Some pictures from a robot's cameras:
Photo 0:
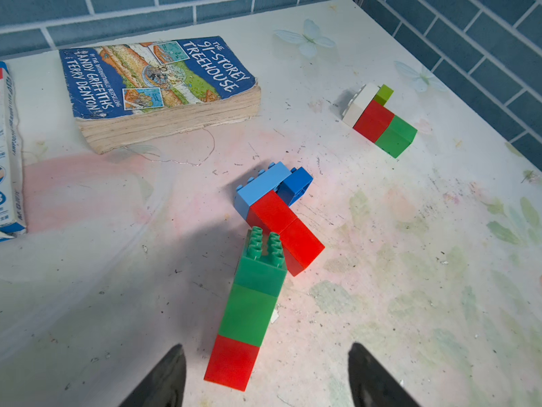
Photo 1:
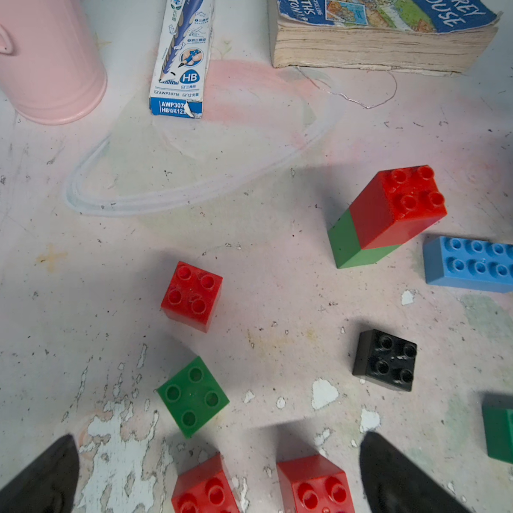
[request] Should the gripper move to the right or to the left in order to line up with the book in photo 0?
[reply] left
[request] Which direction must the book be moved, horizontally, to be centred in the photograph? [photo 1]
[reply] left
